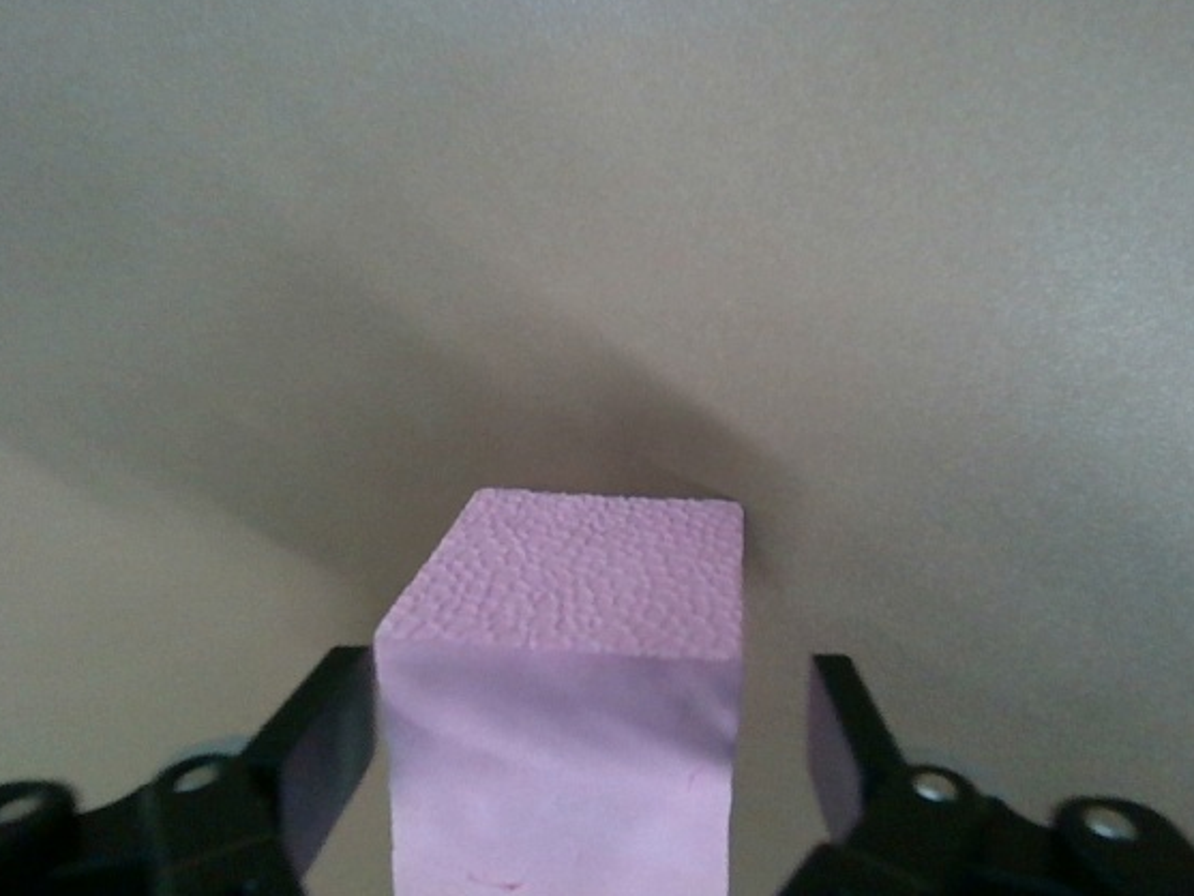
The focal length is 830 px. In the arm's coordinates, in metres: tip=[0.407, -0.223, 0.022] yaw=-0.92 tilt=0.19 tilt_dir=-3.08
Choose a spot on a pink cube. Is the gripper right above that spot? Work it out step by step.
Pink cube: pixel (564, 717)
Going straight down, the gripper lands at: (591, 704)
Error right in the image ≈ 0.001 m
Error up in the image ≈ 0.017 m
Image right, in the arm's axes = (cos(yaw), sin(yaw)) = (cos(-0.92), sin(-0.92)) = (0.606, -0.796)
Image up, in the arm's axes = (-sin(yaw), cos(yaw)) = (0.796, 0.606)
Move = error right × image right + error up × image up = 0.001 × (0.606, -0.796) + 0.017 × (0.796, 0.606) = (0.014, 0.010) m
Target = tip + move = (0.407, -0.223) + (0.014, 0.010) = (0.421, -0.213) m
Length of the move = √(0.014² + 0.010²) = 0.017 m
Lined up (within 0.02 m)? 0.017 < 0.02, so yes
